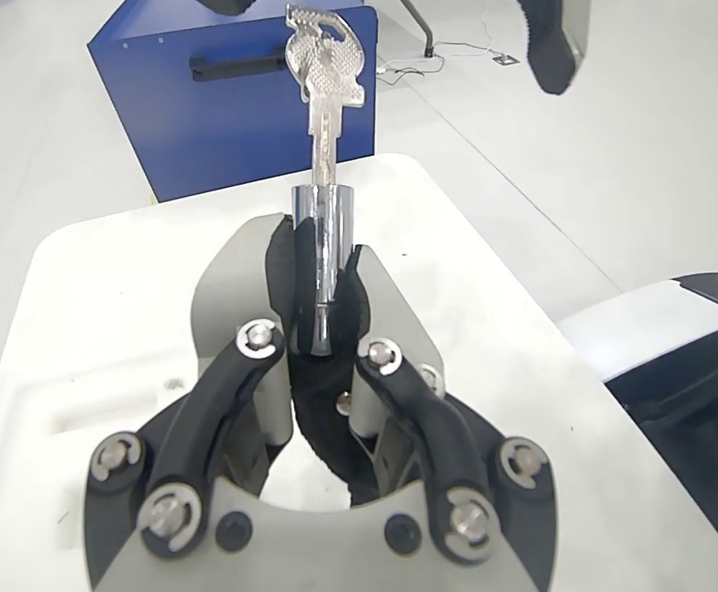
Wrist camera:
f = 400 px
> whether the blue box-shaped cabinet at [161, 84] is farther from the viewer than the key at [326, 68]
yep
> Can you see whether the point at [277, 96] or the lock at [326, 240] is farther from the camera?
the point at [277, 96]
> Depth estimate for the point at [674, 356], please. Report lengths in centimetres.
~70.3 cm
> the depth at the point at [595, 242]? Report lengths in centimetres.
~142.9 cm
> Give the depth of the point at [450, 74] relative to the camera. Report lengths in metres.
~2.249 m
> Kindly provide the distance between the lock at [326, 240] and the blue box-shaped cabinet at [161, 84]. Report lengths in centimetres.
~58.0 cm
